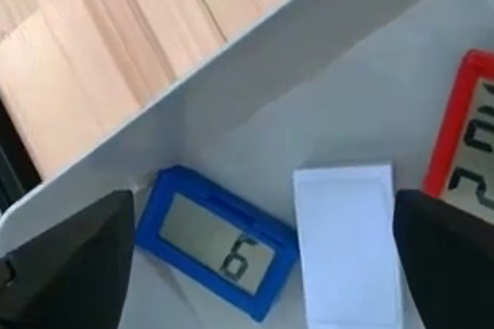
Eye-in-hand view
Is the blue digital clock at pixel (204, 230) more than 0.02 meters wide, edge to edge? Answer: yep
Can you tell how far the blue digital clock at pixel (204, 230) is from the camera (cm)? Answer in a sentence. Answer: The range from the camera to the blue digital clock at pixel (204, 230) is 21.3 centimeters.
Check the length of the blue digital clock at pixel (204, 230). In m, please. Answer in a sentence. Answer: The longest visible dimension of the blue digital clock at pixel (204, 230) is 0.062 meters.
